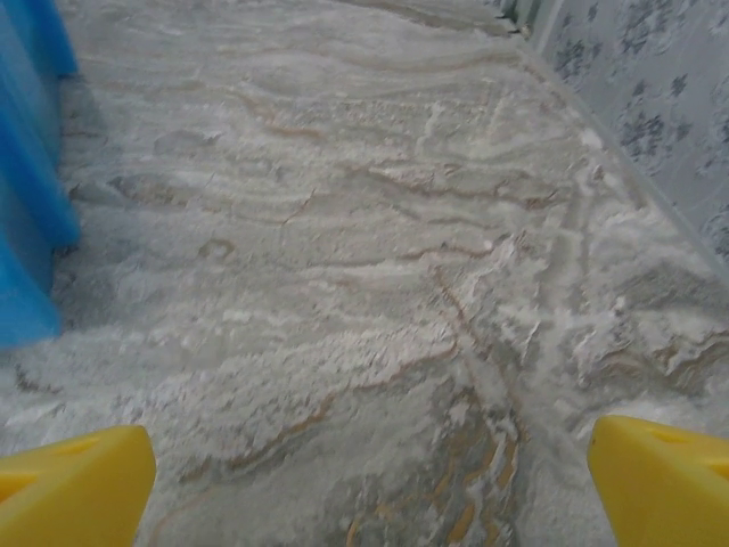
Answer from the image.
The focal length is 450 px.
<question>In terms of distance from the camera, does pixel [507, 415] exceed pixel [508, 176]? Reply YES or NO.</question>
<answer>NO.</answer>
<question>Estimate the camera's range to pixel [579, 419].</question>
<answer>16.2 cm.</answer>
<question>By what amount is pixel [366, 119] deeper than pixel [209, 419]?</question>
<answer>11.5 cm.</answer>
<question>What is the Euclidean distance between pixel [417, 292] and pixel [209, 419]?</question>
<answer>9.5 cm.</answer>
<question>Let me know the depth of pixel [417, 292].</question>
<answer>19.0 cm.</answer>
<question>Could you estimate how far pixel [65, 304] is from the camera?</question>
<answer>16.9 cm.</answer>
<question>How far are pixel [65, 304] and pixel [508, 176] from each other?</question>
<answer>21.8 cm.</answer>
